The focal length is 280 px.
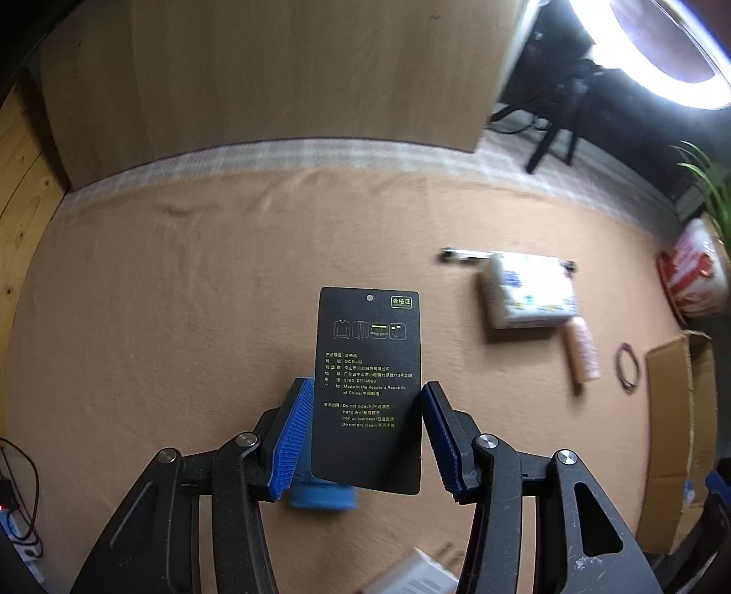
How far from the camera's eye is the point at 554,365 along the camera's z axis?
0.186m

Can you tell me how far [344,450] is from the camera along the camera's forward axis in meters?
0.114

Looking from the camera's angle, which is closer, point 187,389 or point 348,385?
point 348,385

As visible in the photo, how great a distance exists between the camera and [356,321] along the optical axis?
0.441ft

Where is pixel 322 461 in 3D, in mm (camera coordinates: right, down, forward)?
(-20, 68, 113)

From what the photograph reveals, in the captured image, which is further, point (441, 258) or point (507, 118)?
point (507, 118)

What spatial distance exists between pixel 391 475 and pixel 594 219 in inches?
15.56

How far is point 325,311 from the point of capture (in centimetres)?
13.6

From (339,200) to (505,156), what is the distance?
0.794ft

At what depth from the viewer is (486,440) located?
0.246 ft

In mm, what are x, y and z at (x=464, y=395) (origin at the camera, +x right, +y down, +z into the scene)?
(63, 55, 170)

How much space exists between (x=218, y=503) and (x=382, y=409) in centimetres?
8.3

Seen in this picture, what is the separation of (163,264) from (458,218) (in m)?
0.250

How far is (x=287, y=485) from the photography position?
72 mm

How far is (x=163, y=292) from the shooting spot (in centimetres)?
17.0

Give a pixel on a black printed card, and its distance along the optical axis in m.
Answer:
(368, 366), 0.127 m

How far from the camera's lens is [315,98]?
21.6 centimetres

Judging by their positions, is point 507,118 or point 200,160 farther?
point 507,118
